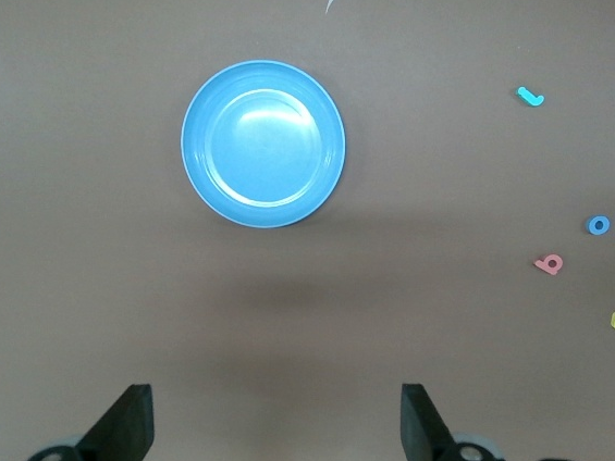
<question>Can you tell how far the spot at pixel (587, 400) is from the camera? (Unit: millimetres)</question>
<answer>Around 587 millimetres.</answer>
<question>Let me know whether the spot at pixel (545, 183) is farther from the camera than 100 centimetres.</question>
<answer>no</answer>
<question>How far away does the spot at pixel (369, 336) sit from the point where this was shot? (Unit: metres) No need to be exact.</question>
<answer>Maybe 0.57 metres.</answer>
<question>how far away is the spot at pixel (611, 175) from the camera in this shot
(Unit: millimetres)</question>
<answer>Roughly 522 millimetres.</answer>
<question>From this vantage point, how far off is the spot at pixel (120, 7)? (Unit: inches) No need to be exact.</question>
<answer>About 20 inches from the camera.</answer>
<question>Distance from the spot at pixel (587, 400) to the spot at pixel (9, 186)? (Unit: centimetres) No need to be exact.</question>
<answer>The distance is about 84 centimetres.</answer>
